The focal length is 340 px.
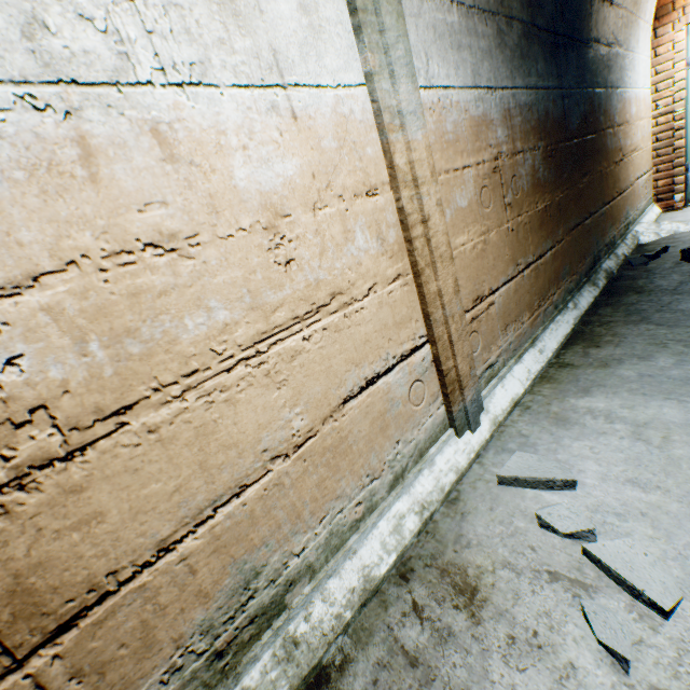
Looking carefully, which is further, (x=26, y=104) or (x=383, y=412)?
(x=383, y=412)

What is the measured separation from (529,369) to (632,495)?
928 millimetres

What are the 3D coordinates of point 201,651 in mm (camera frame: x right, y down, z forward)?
(-375, 800, 900)

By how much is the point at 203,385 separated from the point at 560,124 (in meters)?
2.93

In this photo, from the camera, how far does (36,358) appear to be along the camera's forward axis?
2.18ft

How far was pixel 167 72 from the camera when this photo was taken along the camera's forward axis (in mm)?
790

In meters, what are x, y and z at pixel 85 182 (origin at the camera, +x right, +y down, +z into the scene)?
(-0.53, -0.33, 0.70)

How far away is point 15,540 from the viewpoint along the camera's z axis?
655 millimetres

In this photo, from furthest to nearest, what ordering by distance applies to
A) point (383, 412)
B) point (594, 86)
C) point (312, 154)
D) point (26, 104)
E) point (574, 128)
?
point (594, 86)
point (574, 128)
point (383, 412)
point (312, 154)
point (26, 104)

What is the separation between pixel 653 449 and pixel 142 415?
1839 millimetres

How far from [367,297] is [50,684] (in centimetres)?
122

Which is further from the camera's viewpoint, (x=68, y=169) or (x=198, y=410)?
(x=198, y=410)

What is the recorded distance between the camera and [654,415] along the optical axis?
156 cm

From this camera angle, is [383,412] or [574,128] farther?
[574,128]

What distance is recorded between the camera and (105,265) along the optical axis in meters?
0.73

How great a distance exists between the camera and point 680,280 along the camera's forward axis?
2732 mm

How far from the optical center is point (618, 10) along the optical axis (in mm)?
3234

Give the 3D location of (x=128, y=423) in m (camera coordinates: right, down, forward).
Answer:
(-0.48, 0.17, 0.77)

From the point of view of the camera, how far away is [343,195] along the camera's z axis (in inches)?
45.3

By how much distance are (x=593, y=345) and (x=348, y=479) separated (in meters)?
1.97

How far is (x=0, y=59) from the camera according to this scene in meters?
0.61

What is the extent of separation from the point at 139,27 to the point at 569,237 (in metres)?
2.90

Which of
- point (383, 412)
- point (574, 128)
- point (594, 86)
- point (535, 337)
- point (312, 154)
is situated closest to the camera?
point (312, 154)
